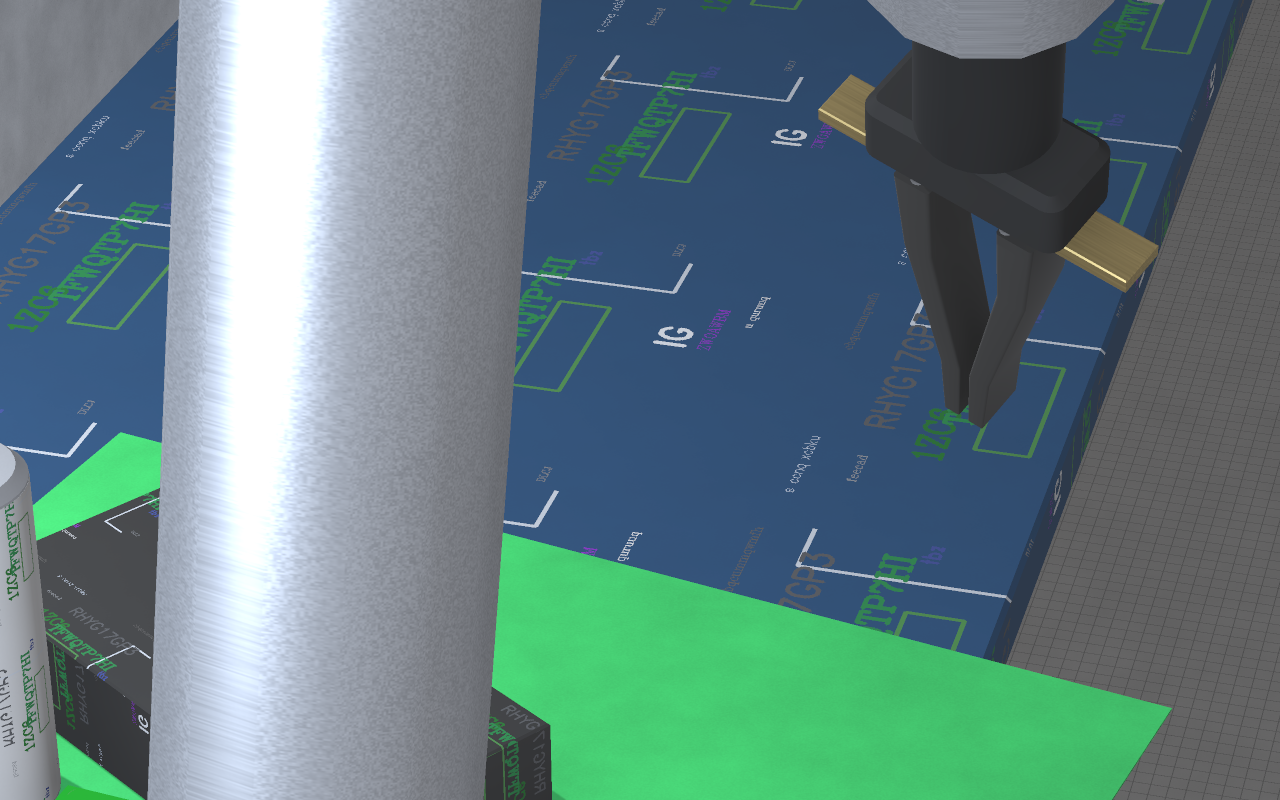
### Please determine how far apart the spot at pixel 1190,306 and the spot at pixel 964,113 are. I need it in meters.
2.4 m

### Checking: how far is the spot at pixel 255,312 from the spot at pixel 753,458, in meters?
0.7 m

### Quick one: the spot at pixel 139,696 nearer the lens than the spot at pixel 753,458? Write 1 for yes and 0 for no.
1

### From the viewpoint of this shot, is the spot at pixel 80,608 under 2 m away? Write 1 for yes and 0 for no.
1

